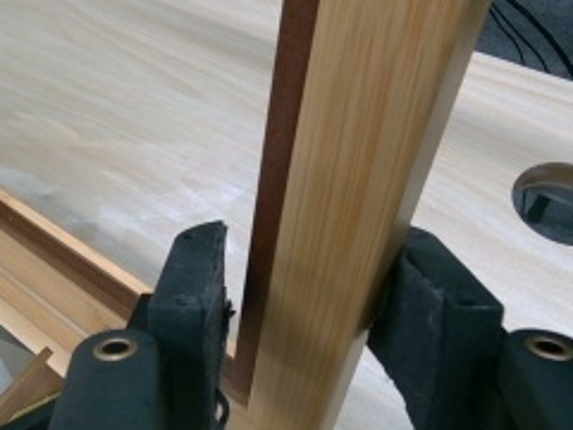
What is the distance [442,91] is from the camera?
67 mm

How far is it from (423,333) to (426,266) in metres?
0.011

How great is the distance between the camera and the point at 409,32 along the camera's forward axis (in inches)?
2.48

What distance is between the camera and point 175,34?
1.175 ft

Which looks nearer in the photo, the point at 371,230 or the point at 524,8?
the point at 371,230

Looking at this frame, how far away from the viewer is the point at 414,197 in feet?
0.261

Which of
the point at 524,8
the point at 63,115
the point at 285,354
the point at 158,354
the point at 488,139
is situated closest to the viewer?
the point at 158,354

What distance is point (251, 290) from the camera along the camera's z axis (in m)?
0.092

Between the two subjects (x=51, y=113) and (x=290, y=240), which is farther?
(x=51, y=113)

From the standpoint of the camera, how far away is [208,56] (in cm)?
34.1

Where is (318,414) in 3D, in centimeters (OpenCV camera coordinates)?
(0.6, 3.6, 9.4)

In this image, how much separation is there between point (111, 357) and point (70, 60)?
1.102ft

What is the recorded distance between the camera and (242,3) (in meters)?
0.375

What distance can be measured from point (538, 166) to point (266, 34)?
188mm

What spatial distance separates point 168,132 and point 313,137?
0.241 meters

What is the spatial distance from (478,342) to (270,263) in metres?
0.034

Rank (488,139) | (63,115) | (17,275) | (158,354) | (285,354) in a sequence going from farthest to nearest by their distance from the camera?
(63,115) → (488,139) → (17,275) → (285,354) → (158,354)

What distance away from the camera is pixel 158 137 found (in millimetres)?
300

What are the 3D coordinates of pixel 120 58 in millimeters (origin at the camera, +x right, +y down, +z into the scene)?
(-113, -106, 347)

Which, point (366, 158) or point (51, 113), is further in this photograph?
point (51, 113)

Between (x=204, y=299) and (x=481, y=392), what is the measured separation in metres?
0.042

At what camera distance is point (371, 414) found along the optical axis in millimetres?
201

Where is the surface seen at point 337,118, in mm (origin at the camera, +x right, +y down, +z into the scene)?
(7, -13, 72)
